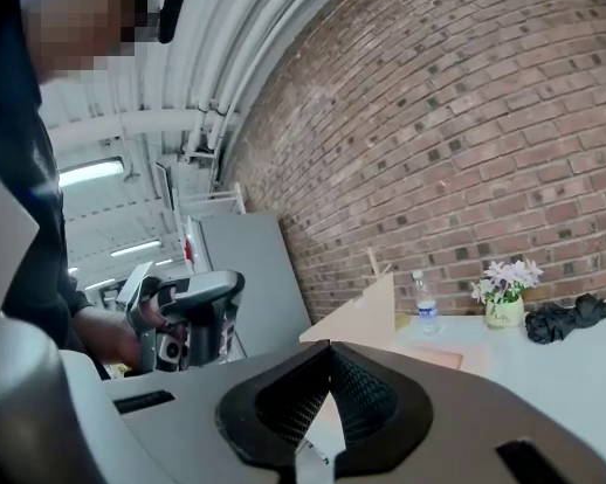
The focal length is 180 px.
front-most of the surface at (342, 112), the surface at (248, 111) ... the surface at (342, 112)
front-most of the surface at (417, 330), the surface at (268, 337) ... the surface at (417, 330)
front-most of the surface at (483, 236), the surface at (316, 186) ... the surface at (483, 236)
distance camera to the surface at (439, 222) ... 50 centimetres
